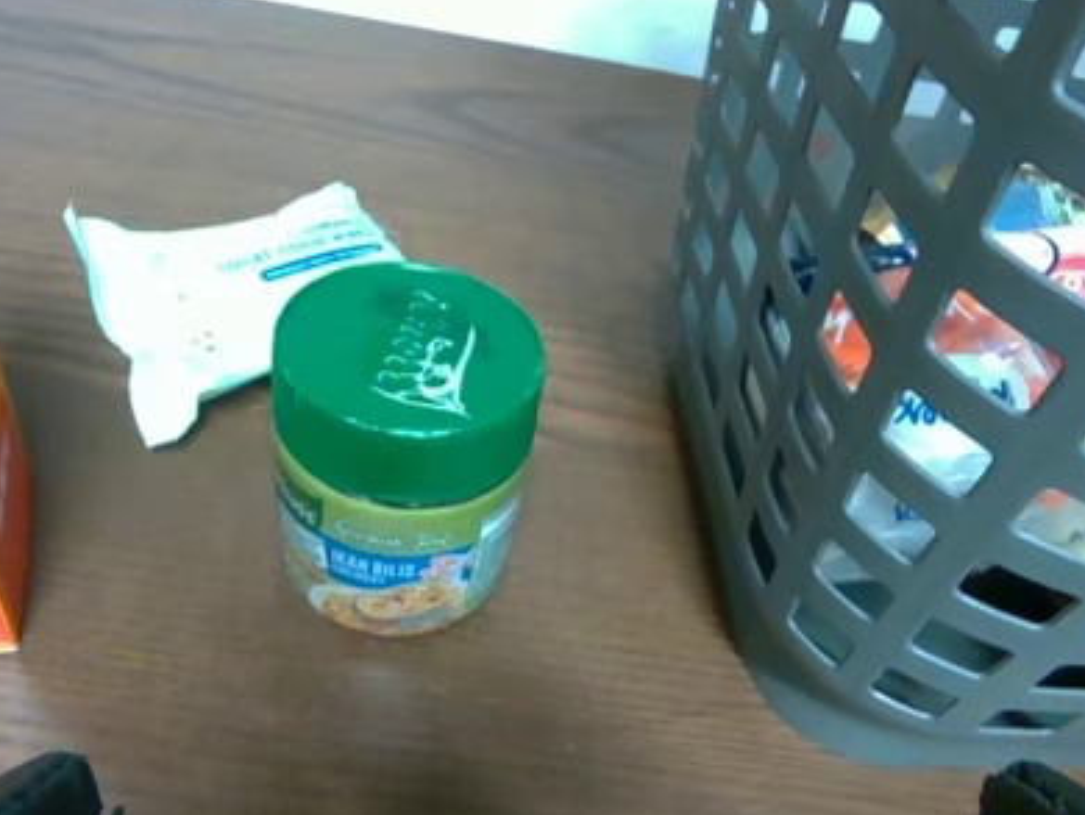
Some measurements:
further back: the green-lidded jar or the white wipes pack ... The white wipes pack
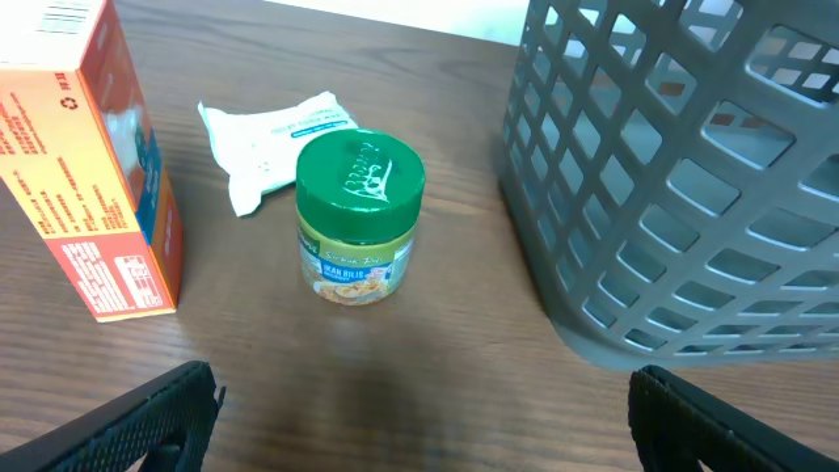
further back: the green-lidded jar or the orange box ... The green-lidded jar
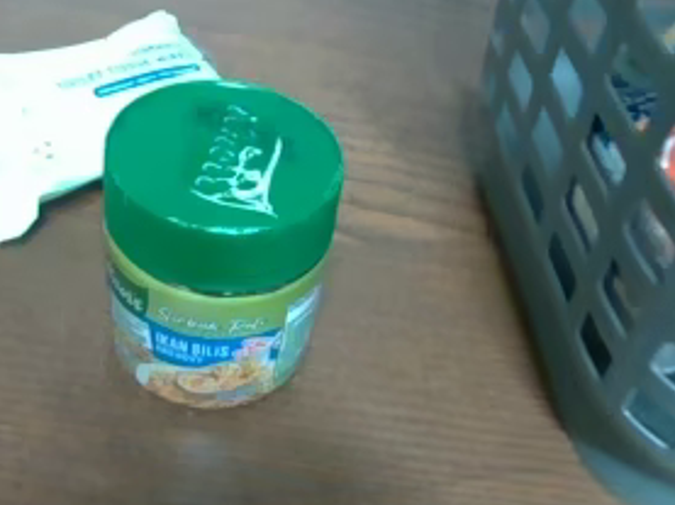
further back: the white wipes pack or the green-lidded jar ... The white wipes pack
